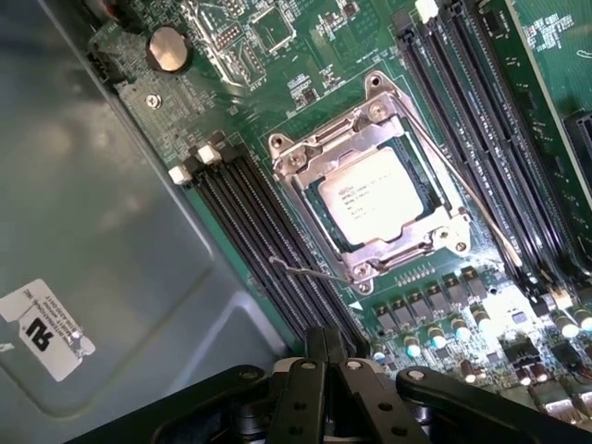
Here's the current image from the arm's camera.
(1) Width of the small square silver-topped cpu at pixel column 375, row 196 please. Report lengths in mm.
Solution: 43 mm
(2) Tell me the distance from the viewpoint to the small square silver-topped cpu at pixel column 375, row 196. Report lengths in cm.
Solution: 18.2 cm
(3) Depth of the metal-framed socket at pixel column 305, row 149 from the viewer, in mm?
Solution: 183 mm
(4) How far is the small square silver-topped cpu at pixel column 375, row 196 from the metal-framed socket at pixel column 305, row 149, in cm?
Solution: 4.2 cm
